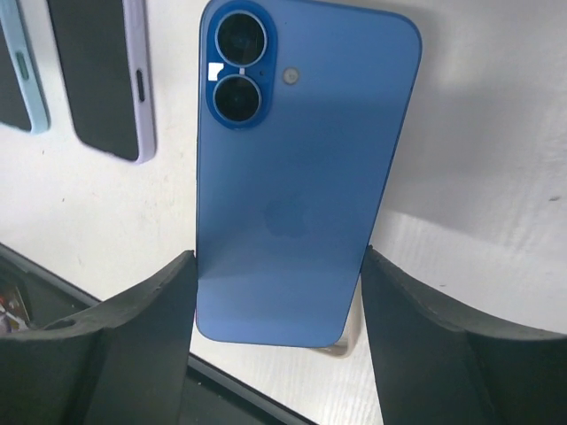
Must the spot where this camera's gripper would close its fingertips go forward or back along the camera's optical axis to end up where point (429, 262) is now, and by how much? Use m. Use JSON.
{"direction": "forward", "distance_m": 0.024}

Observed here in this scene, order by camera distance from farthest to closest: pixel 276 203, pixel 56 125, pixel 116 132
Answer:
pixel 56 125
pixel 116 132
pixel 276 203

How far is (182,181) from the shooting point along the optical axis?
9.22 inches

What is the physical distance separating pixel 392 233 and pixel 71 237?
315mm

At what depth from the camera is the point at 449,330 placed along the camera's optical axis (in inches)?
2.76

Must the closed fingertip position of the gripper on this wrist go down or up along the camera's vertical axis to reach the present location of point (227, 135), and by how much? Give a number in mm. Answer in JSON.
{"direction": "up", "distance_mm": 46}

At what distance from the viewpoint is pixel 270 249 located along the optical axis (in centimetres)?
14.3

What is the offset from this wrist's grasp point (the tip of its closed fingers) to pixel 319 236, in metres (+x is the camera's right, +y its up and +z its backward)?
(0.016, 0.010, 0.008)

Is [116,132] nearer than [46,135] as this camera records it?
Yes

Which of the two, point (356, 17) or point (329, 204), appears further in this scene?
point (329, 204)

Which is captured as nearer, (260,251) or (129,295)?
(129,295)

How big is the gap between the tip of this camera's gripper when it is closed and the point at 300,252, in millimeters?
10

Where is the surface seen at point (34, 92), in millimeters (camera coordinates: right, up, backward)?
(-192, 96, -264)

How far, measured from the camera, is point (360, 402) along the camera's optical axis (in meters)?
0.237

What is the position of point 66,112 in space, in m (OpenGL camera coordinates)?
(-0.169, 0.081, -0.265)

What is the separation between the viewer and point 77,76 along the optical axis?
0.744 feet

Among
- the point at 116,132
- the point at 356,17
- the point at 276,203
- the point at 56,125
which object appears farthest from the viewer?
the point at 56,125

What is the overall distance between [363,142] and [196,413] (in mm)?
346

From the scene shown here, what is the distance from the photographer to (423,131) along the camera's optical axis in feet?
0.494

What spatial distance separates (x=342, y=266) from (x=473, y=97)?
8.6 cm

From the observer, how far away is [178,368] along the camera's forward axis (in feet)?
0.378

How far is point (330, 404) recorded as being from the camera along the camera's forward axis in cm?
25.3

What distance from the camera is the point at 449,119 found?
0.144 m

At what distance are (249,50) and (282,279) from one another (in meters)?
0.090

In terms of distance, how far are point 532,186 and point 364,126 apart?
0.254 ft

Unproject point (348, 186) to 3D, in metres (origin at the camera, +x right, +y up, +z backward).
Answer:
(0.024, 0.012, -0.131)

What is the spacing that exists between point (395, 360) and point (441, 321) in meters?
0.036
